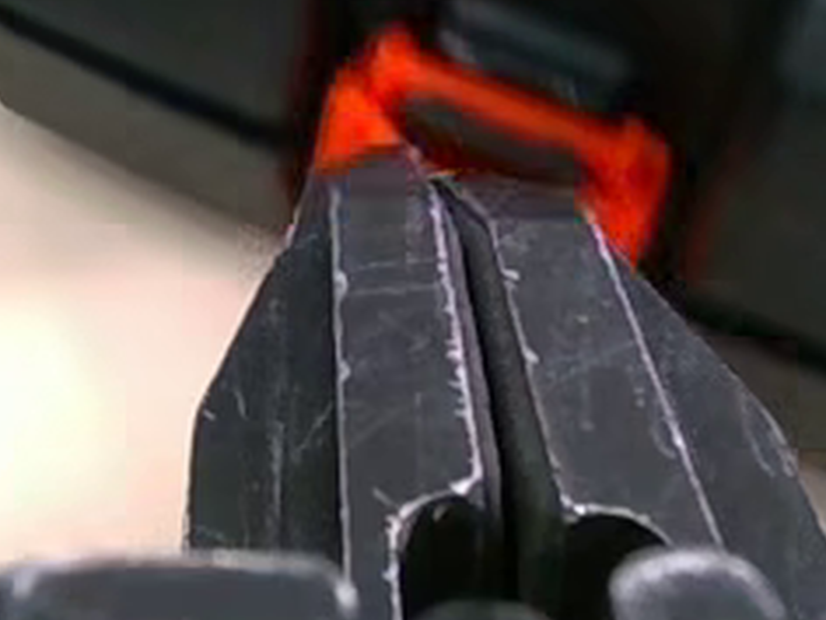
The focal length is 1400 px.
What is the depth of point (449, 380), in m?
0.067
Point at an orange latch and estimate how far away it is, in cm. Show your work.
Position in the image: (484, 124)
Opposite edges: (325, 89), (671, 191)
Size in the image = √((671 − 325)² + (191 − 89)²) = 361 px
True size ≈ 2.9 cm
Depth = focal length × true size / size in the image = 1400 × 2.9 / 361 = 11.2 cm
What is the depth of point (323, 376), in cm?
6.8
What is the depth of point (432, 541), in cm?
6.1
